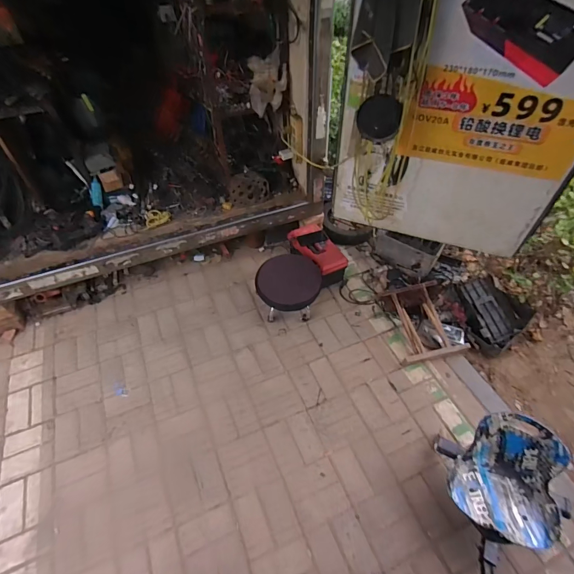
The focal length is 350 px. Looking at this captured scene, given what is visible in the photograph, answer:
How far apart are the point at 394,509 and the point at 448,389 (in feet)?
1.75

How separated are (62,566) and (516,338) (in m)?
1.97

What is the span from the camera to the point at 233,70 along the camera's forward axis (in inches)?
65.10

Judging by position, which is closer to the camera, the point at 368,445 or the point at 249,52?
the point at 368,445

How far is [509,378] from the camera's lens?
1.51 m

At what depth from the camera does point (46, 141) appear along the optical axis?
1.57 meters

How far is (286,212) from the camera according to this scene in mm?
1863

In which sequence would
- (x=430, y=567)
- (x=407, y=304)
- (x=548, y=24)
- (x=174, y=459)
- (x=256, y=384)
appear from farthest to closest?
(x=407, y=304) > (x=256, y=384) > (x=174, y=459) > (x=430, y=567) > (x=548, y=24)

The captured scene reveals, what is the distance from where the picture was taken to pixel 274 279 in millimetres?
1639

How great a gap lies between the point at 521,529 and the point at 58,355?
6.236 feet

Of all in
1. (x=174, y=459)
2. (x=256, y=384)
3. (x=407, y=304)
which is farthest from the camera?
(x=407, y=304)

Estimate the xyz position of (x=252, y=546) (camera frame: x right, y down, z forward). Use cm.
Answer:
(-11.2, 85.6, 114.5)

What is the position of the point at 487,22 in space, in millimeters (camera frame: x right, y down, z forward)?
(578, -764, 1019)

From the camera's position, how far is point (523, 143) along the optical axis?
1203 mm

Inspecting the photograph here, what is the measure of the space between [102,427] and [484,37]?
1908mm

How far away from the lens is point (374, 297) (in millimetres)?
1777

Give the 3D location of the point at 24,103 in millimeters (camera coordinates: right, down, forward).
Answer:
(-1103, -771, 1487)

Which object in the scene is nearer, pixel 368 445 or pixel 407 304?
pixel 368 445

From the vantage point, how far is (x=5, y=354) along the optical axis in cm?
164.9

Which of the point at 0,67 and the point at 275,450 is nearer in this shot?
the point at 275,450

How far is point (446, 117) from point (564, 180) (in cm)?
47.6

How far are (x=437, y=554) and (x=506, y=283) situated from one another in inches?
49.44

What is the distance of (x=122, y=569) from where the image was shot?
3.698ft
